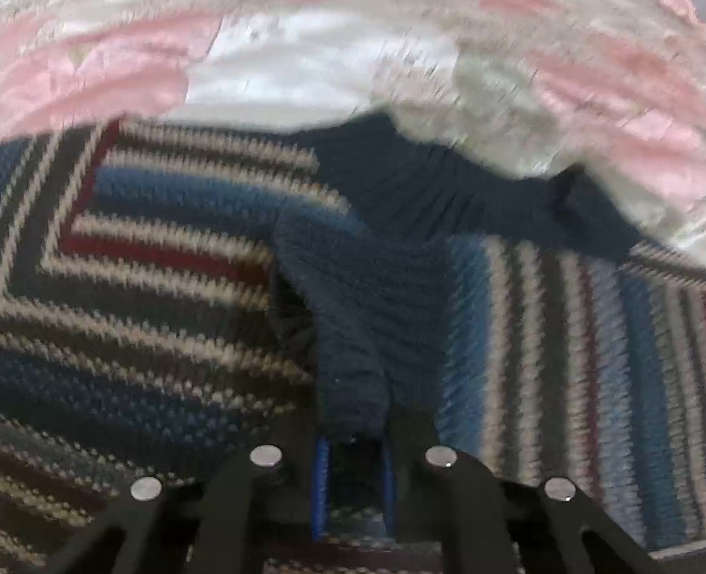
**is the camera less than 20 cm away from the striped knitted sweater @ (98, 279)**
Yes

